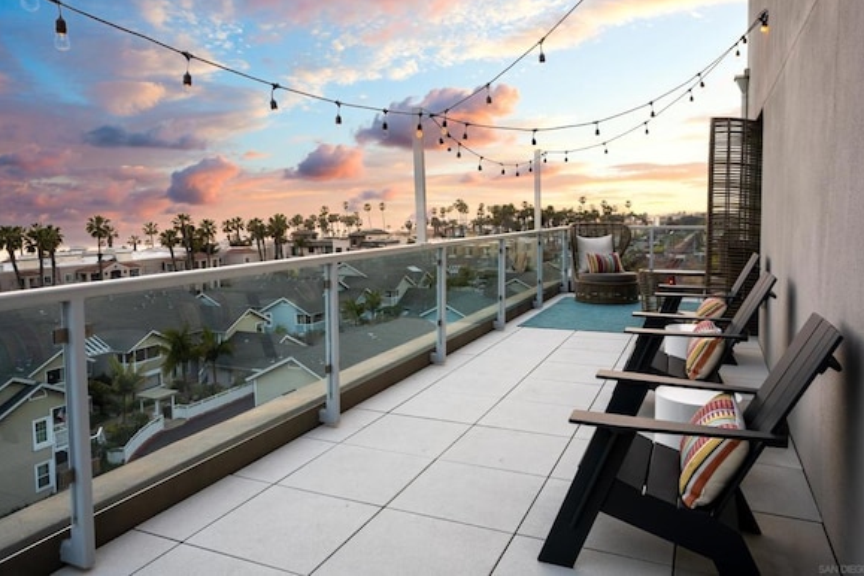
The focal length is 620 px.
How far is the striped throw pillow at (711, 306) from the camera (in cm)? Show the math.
Edges: (697, 308), (727, 308)
Actual span: about 20.9 cm
Span in pixels = 727 - 697 = 30 px
Distance from the camera = focal length * actual span / span in pixels = 620 * 20.9 / 30 = 431.9 cm
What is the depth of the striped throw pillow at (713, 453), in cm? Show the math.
Edges: (717, 394), (710, 503)
Actual span: about 36.8 cm
Span in pixels = sqrt((717 - 710)^2 + (503 - 394)^2) = 109 px
Distance from the camera = focal length * actual span / span in pixels = 620 * 36.8 / 109 = 209.3 cm
